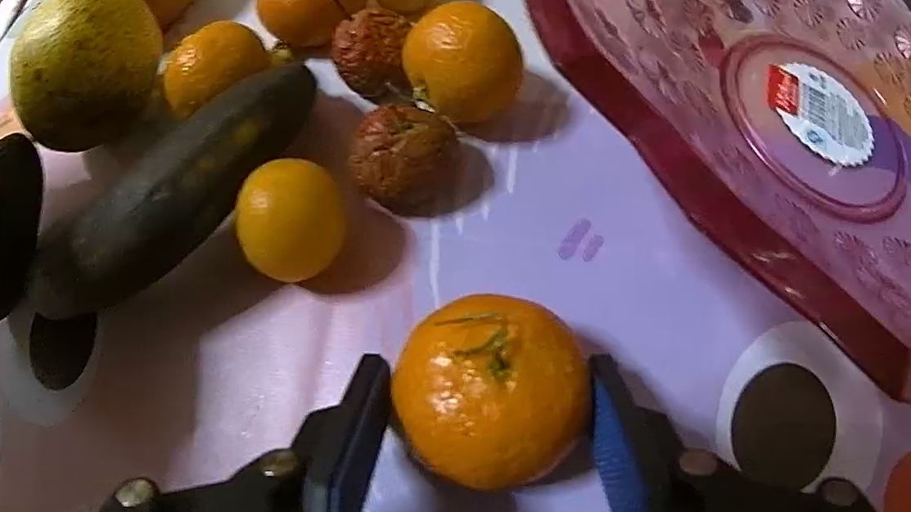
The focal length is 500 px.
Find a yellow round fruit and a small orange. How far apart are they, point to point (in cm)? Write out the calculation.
Yellow round fruit: at (290, 221), depth ≈ 12.1 cm
Small orange: at (490, 379), depth ≈ 9.7 cm
Offset in the image plane ≈ 6.0 cm
Depth offset = 12.1 - 9.7 = 2.4 cm
Distance = √(offset in the image plane² + depth offset²) = √(6.0² + 2.4²) = 6.5 cm
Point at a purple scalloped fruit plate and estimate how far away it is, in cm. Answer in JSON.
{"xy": [836, 102], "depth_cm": 17.4}
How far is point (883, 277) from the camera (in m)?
0.130
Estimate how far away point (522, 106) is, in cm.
17.2
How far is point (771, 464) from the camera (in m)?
0.118
